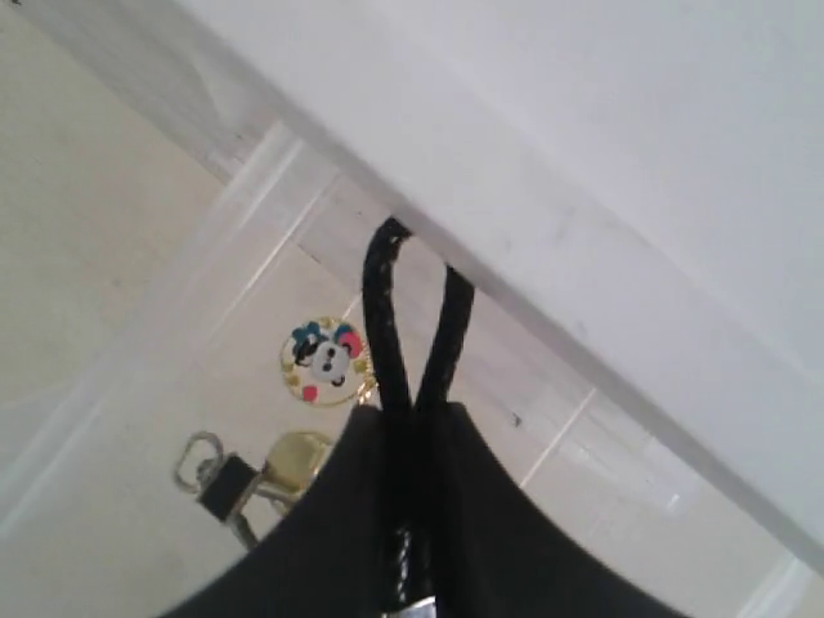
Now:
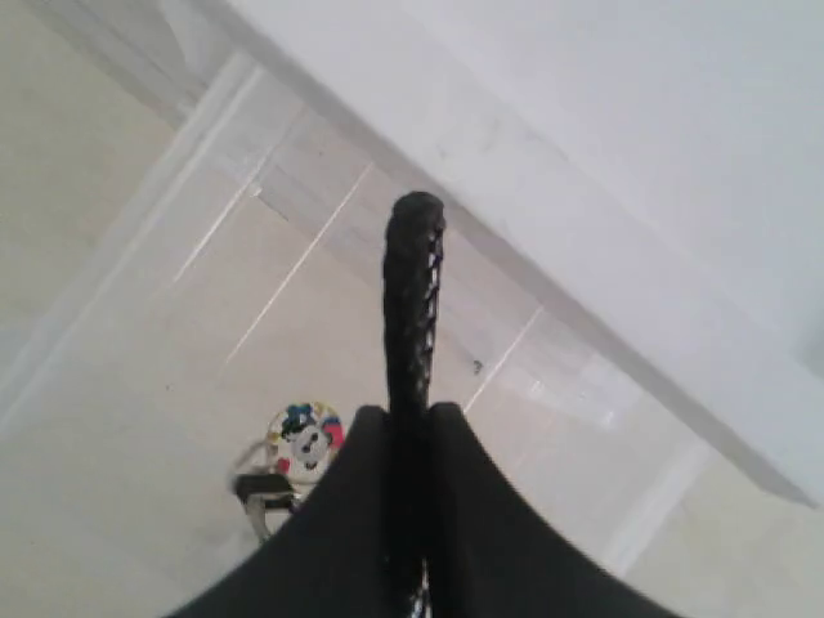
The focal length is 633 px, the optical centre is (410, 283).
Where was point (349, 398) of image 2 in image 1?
hidden
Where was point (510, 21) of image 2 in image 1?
[586, 95]
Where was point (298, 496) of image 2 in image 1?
hidden
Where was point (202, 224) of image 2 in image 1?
[242, 275]
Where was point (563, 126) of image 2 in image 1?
[646, 213]
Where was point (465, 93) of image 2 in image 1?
[534, 176]
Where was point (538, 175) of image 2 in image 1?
[618, 269]
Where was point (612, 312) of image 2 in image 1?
[706, 429]
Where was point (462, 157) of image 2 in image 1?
[530, 249]
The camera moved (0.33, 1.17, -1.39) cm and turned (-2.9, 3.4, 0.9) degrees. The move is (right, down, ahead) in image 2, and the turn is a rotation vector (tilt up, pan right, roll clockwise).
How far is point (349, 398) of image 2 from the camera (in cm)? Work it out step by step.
In image 1: hidden, so can't triangulate
Estimated depth ~ 34.9 cm
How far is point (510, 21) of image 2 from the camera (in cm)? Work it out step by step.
In image 1: (586, 95)
Lens distortion: small
Without the rotation = (586, 95) rotated by (2.9, -3.4, -0.9) degrees = (545, 60)
Shift in y = 60 - 21 = 39 px
Pixels from centre = 60 - 283 = -223 px
Depth = (focal length * move down - pixels from centre * move ahead) / shift = (633 * 1.17 - (-223) * (-1.39)) / 39 = (740.61 - 309.97) / 39 = 430.64 / 39 = 11.0 cm
